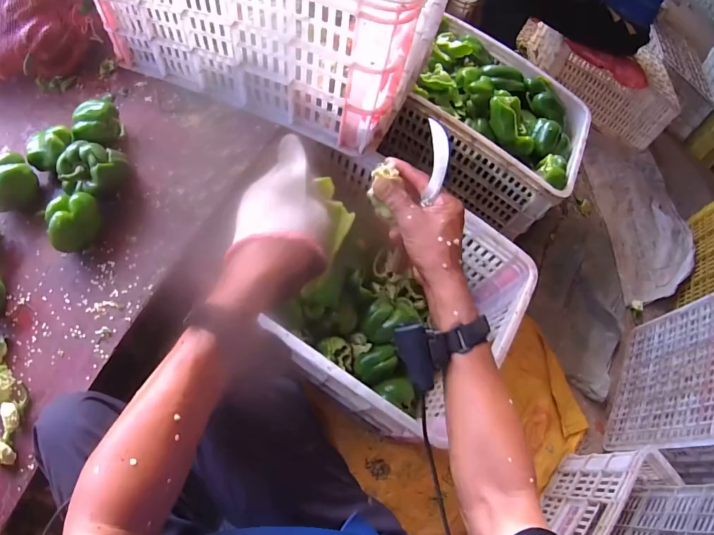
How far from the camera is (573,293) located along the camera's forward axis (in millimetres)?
1006

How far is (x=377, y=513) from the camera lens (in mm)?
422

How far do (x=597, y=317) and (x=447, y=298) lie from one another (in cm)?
78.0

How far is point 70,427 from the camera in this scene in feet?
1.131

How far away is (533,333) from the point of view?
93.7 centimetres

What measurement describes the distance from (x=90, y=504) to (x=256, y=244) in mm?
242

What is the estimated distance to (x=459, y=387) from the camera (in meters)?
0.415

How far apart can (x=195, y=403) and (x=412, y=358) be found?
0.225m

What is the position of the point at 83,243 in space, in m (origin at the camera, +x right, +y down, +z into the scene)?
(-0.355, -0.039, 0.489)

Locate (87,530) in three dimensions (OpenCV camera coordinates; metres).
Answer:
(-0.178, 0.185, 0.217)

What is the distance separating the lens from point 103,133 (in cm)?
55.7

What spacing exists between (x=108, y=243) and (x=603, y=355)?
110.8 cm

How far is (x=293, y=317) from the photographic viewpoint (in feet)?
2.380

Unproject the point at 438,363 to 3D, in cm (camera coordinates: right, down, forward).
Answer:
(8.3, 9.2, 41.7)

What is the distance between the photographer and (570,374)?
3.101 ft

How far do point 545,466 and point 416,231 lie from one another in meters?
0.704

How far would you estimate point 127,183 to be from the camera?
0.558 metres
